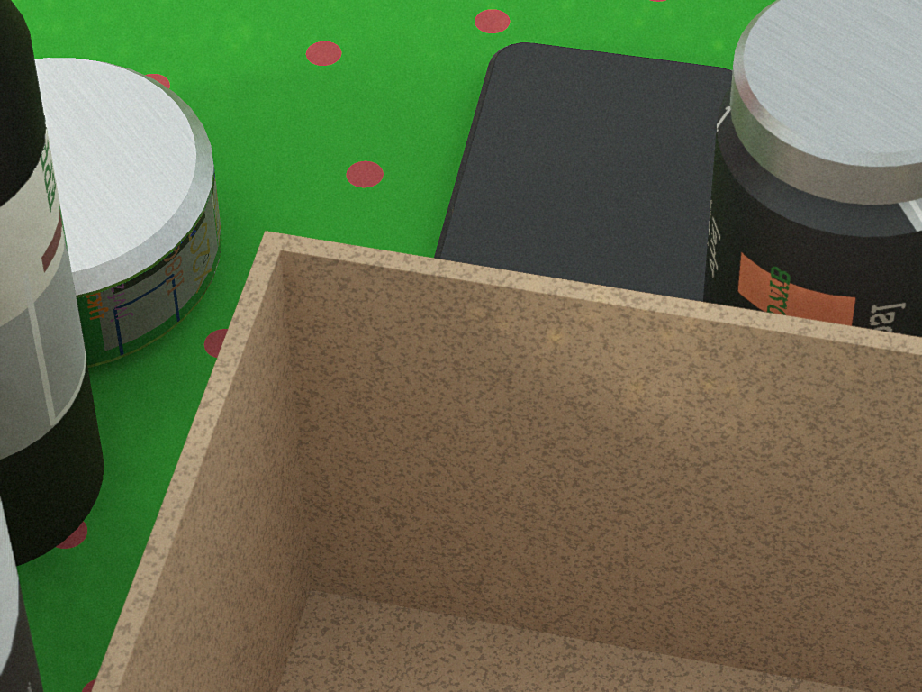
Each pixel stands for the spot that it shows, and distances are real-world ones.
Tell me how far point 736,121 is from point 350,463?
11.4 centimetres

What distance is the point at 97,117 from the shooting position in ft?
2.373

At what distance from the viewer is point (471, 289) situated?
0.572 meters

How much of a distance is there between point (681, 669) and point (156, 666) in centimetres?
16.0

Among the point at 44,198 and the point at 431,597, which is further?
the point at 431,597

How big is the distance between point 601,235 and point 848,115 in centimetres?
16.1

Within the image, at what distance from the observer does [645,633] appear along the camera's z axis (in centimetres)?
64.8

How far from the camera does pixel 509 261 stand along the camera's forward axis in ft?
2.380

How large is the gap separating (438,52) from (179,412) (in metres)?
0.143

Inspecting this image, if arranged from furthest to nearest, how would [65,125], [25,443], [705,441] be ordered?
[65,125], [25,443], [705,441]

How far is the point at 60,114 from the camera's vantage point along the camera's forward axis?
724 millimetres

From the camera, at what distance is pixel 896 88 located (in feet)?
1.909

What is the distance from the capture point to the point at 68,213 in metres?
0.701

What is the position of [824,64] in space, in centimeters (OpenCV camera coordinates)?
(7.5, -5.8, 58.7)

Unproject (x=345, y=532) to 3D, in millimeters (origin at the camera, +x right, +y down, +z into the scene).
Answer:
(-26, 42, 645)

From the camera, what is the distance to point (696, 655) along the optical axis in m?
0.650

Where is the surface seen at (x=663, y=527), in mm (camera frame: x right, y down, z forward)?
(44, 39, 617)

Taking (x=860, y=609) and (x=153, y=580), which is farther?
(x=860, y=609)

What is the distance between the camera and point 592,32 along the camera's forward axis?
0.793m

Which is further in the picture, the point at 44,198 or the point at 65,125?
the point at 65,125

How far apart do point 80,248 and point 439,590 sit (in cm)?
12.5

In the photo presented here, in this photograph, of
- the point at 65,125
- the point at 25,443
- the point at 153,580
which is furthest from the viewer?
the point at 65,125

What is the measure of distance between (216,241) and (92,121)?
1.72 inches
